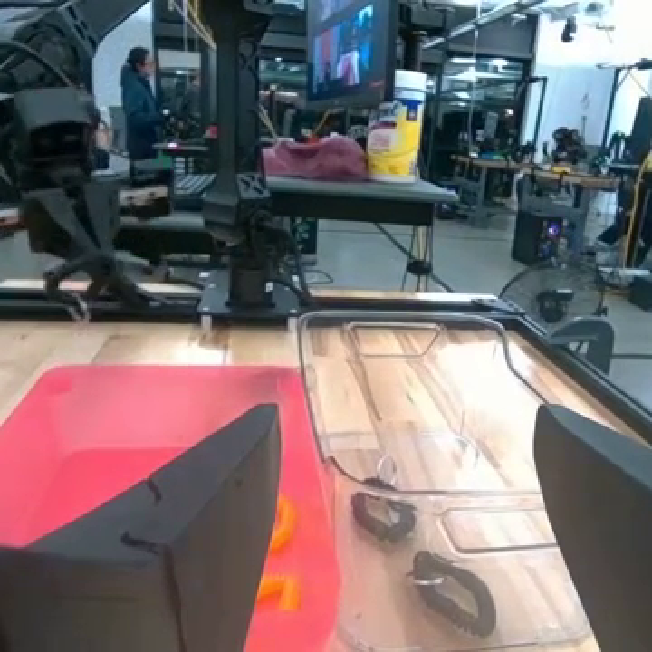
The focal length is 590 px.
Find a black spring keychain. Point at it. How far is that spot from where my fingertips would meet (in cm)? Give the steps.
Where the fingertips would meet: pixel (413, 429), depth: about 10.9 cm
Black spring keychain: pixel (431, 571), depth: about 35.9 cm
Forward = object depth - fingertip depth = 35.9 - 10.9 = 25.0 cm
Right of the fingertips: about 3.6 cm
Down from the fingertips: about 13.0 cm
Distance = sqrt(forward^2 + right^2 + down^2) = sqrt(25.0^2 + 3.6^2 + 13.0^2) = 28.4 cm
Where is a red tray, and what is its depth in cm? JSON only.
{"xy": [102, 422], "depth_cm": 44.3}
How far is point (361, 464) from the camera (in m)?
0.465
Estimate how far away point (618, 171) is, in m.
4.037
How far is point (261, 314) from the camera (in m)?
0.742
